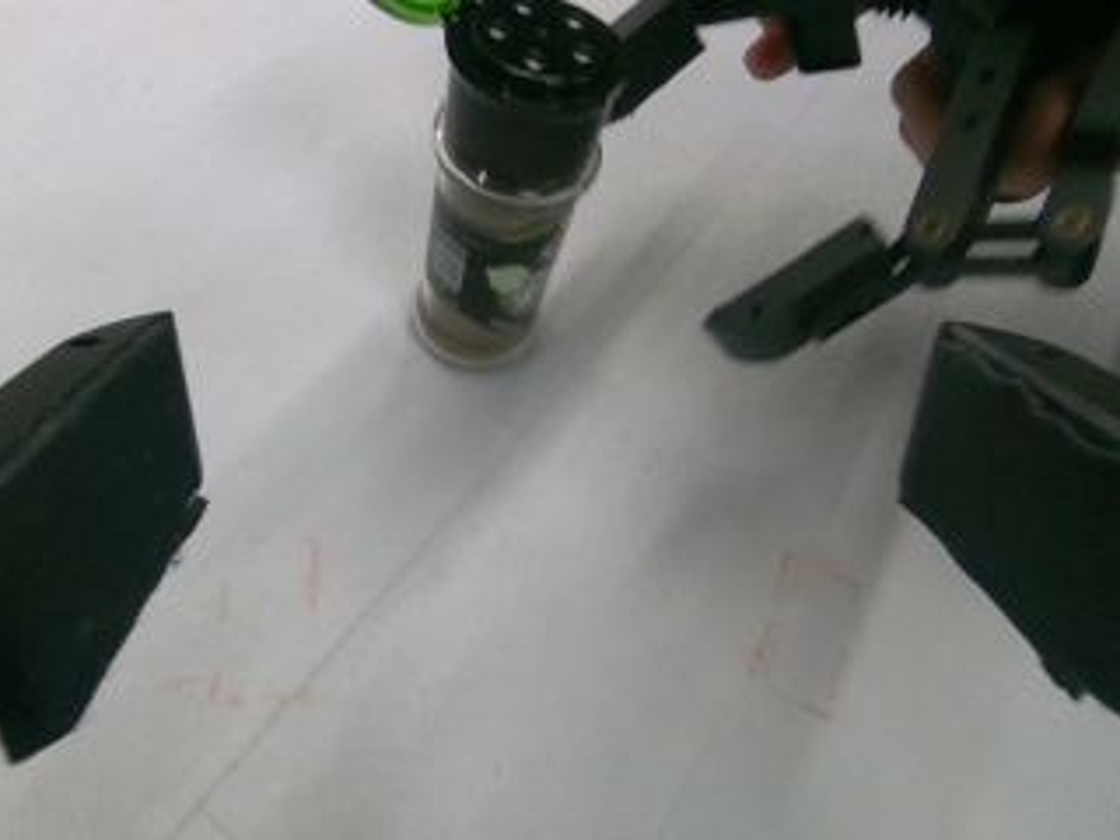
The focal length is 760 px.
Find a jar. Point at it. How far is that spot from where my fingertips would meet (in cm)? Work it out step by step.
Where the fingertips would meet: pixel (537, 387), depth ≈ 10.8 cm
Jar: pixel (505, 194), depth ≈ 18.0 cm
Forward = object depth − fingertip depth = 18.0 − 10.8 = 7.2 cm
Right of the fingertips ≈ -0.4 cm
Down from the fingertips ≈ -4.9 cm
Straight-line distance = √(forward² + right² + down²) = √(7.2² + (-0.4)² + (-4.9)²) = 8.7 cm
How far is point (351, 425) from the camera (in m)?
0.227
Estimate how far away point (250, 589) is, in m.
0.198
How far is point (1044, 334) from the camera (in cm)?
30.0
